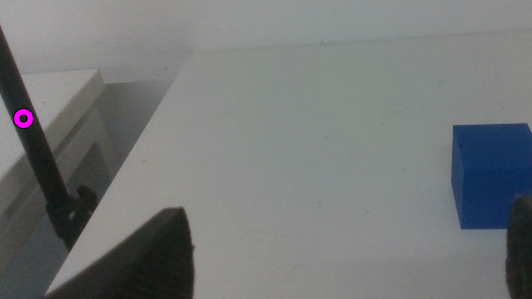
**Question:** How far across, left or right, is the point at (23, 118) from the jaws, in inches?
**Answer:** 10.2 inches to the left

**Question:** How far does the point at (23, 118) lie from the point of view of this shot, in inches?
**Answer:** 16.7 inches

